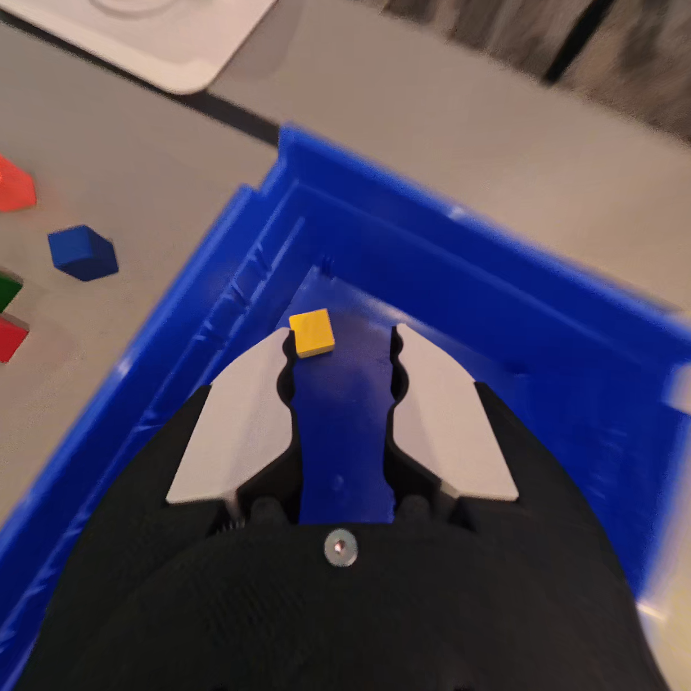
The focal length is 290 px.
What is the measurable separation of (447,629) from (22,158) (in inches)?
14.99

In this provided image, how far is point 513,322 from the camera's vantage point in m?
0.171

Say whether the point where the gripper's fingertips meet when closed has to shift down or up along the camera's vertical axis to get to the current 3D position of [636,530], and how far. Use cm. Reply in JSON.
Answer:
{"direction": "down", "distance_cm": 8.0}

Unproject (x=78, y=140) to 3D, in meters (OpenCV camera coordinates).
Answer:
(-0.218, -0.167, 0.236)

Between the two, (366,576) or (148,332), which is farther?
(148,332)

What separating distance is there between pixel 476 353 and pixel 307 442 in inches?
5.57

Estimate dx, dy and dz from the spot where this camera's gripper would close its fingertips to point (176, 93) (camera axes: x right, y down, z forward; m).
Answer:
(-0.145, -0.211, 0.104)

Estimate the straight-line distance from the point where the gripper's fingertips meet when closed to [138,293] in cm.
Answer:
17.1

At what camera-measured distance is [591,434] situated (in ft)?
0.490

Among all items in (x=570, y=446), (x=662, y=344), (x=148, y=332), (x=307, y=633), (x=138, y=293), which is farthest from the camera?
(x=138, y=293)

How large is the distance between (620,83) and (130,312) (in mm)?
1961

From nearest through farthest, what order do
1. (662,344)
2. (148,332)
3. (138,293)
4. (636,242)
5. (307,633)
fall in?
(307,633), (148,332), (662,344), (138,293), (636,242)

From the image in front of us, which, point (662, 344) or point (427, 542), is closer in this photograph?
point (427, 542)

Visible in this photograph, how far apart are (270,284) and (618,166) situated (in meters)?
0.328

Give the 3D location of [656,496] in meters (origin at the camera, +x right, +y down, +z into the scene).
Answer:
(0.123, 0.060, 0.115)

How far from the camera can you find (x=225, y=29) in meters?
0.260

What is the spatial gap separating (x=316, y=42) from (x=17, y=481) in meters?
0.418

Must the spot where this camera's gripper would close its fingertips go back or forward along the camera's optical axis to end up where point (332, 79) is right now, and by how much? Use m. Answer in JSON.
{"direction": "forward", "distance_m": 0.115}

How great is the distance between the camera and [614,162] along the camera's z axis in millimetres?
261

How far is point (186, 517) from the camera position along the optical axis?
58 mm

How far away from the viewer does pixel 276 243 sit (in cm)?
16.4

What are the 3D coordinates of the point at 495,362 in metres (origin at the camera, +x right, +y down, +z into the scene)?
(0.114, 0.013, 0.220)

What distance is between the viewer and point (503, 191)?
24.9 cm

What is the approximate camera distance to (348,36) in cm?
27.0

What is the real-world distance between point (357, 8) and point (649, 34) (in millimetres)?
1955

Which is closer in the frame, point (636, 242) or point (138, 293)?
point (138, 293)

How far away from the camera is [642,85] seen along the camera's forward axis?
1.213 metres
